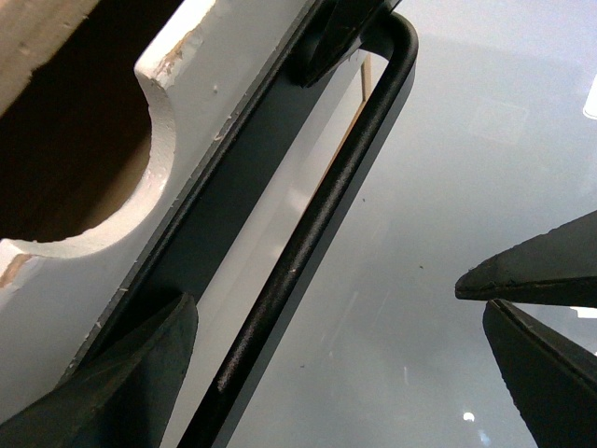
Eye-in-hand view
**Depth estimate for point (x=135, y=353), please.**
It's about 74 millimeters away.

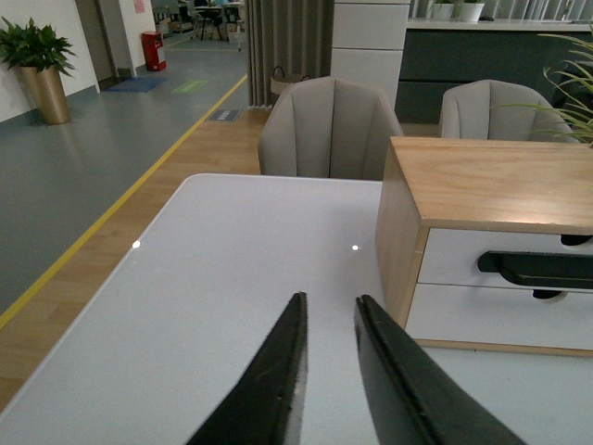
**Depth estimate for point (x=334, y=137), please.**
It's about 1085 millimeters away.

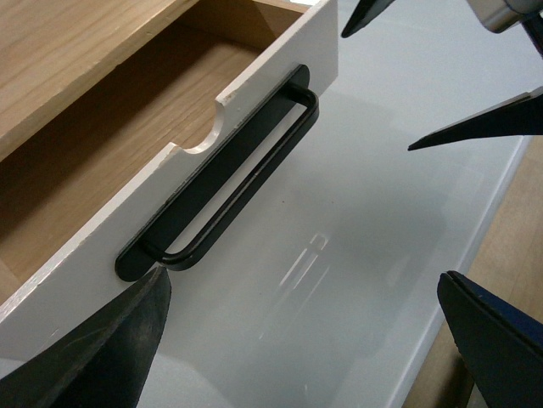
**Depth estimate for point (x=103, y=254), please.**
It's about 195 millimeters away.

